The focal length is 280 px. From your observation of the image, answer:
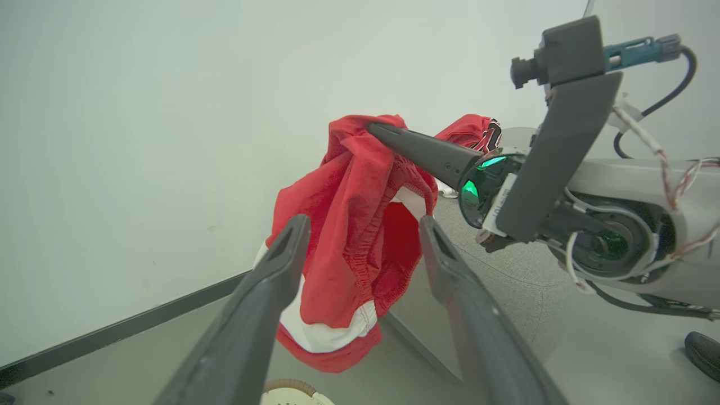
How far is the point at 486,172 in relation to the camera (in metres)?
0.170

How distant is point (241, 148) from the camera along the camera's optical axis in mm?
558

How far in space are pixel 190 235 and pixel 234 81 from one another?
33.4 centimetres

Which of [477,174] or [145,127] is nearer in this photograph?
[477,174]

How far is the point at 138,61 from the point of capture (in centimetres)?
39.1

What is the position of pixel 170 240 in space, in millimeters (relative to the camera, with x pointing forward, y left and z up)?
(548, 404, -50)

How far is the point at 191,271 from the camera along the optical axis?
2.005ft

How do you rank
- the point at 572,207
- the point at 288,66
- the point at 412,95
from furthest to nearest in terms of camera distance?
the point at 412,95 > the point at 288,66 > the point at 572,207

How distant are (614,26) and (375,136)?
129.6 cm

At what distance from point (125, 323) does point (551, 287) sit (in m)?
0.824

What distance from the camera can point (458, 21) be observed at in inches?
29.97

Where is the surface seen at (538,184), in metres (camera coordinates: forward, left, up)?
(0.146, -0.097, 0.017)

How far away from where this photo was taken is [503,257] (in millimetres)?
419

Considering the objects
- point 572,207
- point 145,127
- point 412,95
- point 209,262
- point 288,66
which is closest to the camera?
point 572,207

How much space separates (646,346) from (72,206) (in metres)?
1.342

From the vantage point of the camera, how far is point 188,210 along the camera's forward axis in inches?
21.43

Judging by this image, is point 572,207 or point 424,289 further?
point 424,289

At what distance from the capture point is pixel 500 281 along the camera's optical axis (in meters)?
0.402

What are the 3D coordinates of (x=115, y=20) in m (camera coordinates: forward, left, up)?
(0.352, 0.357, 0.282)

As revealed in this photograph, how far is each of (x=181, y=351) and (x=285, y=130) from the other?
537mm

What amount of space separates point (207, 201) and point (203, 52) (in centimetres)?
28.3

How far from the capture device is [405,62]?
2.368 feet

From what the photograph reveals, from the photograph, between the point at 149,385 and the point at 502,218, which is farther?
the point at 149,385
